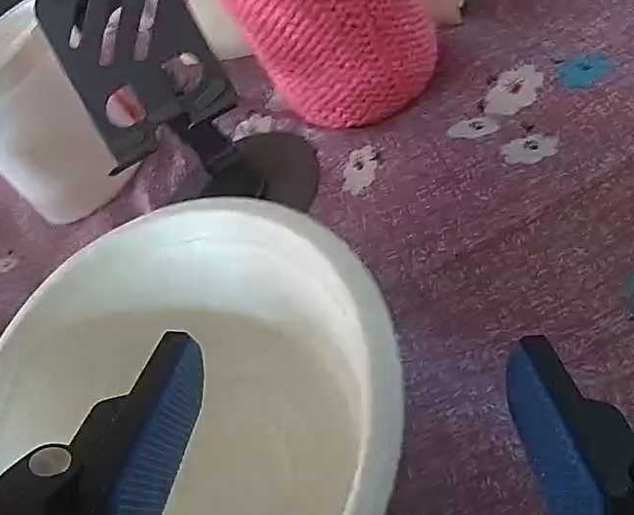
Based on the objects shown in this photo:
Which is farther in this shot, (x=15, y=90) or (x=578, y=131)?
(x=15, y=90)

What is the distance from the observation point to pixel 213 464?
19.1 centimetres

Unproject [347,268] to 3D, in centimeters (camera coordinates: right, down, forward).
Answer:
(0.7, 0.3, 14.9)

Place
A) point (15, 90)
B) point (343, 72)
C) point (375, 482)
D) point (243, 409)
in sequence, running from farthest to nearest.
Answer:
point (15, 90) → point (343, 72) → point (243, 409) → point (375, 482)

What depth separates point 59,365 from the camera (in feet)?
0.645

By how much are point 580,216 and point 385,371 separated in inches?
3.78

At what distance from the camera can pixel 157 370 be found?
10.9 cm

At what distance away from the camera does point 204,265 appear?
0.619ft

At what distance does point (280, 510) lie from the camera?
0.570 feet

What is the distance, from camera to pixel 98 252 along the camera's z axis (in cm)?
19.8

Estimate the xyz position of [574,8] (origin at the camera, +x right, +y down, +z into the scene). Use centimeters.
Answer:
(11.5, -11.0, 23.4)

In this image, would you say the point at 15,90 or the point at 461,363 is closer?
the point at 461,363

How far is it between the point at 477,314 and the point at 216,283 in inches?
3.25

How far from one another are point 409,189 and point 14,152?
203 millimetres

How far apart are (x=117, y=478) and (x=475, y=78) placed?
21.9 centimetres

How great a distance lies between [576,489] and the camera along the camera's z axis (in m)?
0.079

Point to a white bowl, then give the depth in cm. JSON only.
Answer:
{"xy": [255, 353], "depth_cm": 19.6}

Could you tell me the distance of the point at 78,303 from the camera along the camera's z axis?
0.199 meters
